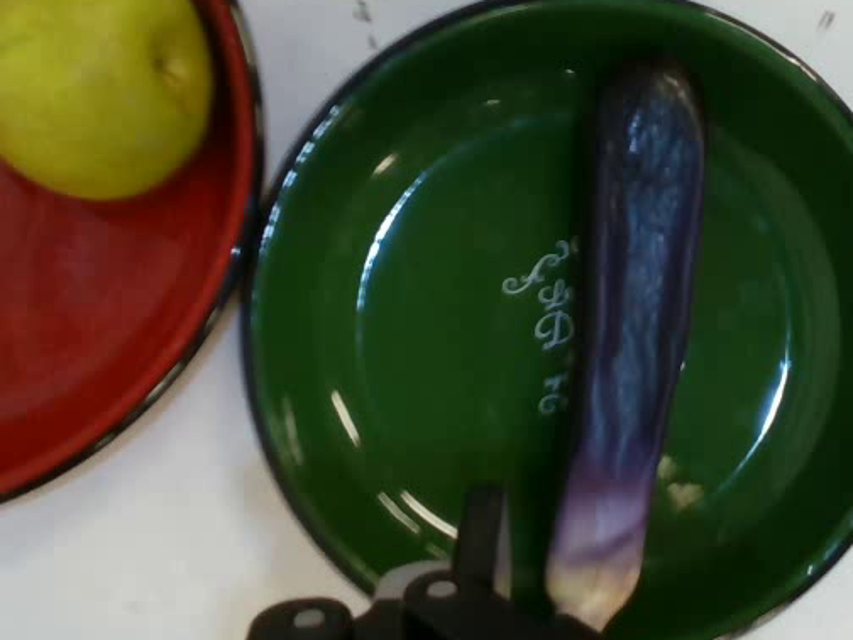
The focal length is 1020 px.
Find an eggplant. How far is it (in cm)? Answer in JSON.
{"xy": [645, 215], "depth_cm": 33.7}
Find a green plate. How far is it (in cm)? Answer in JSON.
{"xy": [412, 314], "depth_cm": 36.5}
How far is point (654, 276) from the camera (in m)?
0.335
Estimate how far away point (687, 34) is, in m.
0.350
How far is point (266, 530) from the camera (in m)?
0.359
